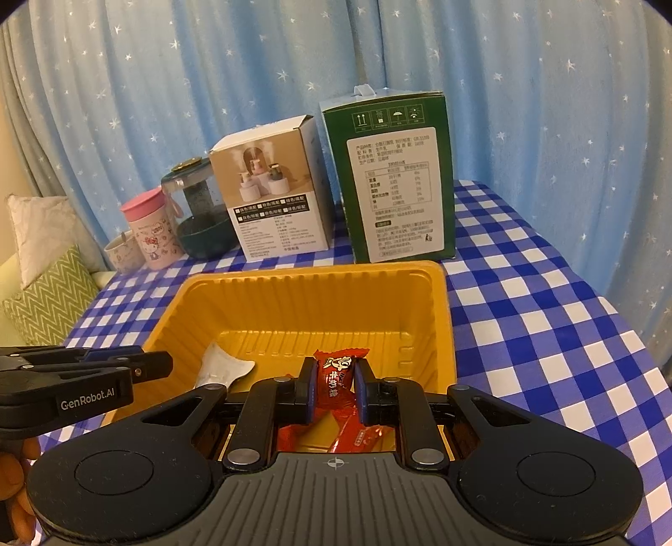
d(the surface at (x=295, y=106), the red wrapped candy at pixel (x=336, y=376)) (centimeters)	67.0
the surface at (x=521, y=143) camera distance (centimeters)	51.6
the surface at (x=505, y=324) observed depth (centimeters)	28.0
Euclidean the surface at (x=521, y=143)–the surface at (x=140, y=305) (centimeters)	78.2
the surface at (x=140, y=305) camera range (centimeters)	44.4
